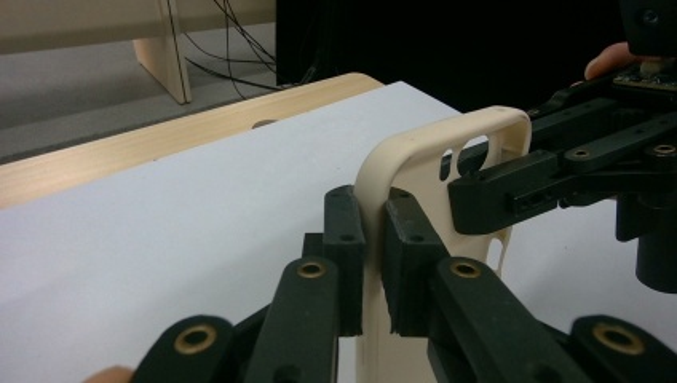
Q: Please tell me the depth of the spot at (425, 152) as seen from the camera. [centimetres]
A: 10.1 cm.
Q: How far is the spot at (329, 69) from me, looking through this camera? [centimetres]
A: 145.7 cm.
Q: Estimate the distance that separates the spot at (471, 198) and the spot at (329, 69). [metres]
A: 1.438 m.
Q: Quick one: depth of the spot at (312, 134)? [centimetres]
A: 43.1 cm.
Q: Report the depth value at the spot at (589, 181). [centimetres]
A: 12.2 cm.
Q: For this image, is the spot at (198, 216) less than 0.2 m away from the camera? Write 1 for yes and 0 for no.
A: 0
